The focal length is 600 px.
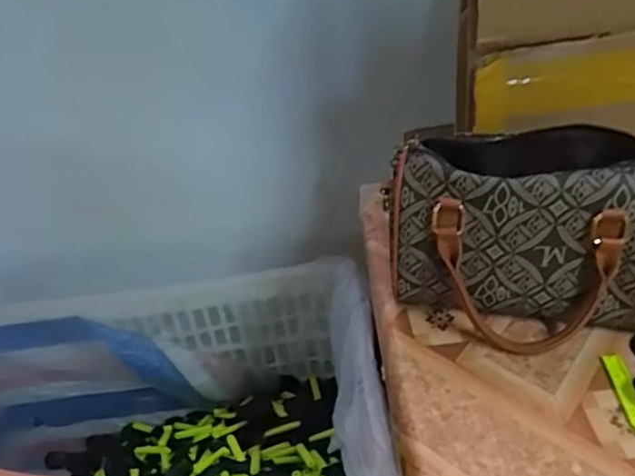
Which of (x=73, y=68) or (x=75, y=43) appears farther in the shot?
(x=73, y=68)

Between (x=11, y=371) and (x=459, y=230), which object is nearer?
(x=459, y=230)

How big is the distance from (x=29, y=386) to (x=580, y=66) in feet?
3.855

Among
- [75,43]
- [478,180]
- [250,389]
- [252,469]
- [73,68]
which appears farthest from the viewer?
[250,389]

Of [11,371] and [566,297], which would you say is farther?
[11,371]

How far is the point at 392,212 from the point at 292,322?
70.9cm

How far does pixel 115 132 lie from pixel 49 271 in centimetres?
50.8

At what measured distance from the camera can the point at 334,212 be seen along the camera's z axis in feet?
5.352

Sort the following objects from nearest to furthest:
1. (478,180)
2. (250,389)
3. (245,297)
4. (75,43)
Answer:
(478,180) → (75,43) → (245,297) → (250,389)

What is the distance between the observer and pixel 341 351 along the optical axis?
1008mm

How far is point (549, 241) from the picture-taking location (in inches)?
19.87

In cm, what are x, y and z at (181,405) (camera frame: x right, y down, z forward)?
(-30.1, 37.1, 131.8)

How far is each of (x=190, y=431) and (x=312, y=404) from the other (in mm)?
268

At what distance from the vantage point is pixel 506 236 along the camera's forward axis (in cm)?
51.1

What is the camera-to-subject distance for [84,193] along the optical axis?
4.269ft

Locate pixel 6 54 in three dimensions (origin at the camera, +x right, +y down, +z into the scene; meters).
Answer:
(-0.451, -0.265, 0.892)

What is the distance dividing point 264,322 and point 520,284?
74.0cm

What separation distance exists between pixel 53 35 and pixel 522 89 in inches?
23.79

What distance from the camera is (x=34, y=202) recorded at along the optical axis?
1.298m

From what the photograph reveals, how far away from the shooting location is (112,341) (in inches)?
45.71

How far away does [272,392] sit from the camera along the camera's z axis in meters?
1.277

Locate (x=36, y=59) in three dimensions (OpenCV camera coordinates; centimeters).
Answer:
(-41.4, -26.2, 90.5)

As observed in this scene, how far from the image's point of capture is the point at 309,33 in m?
0.990
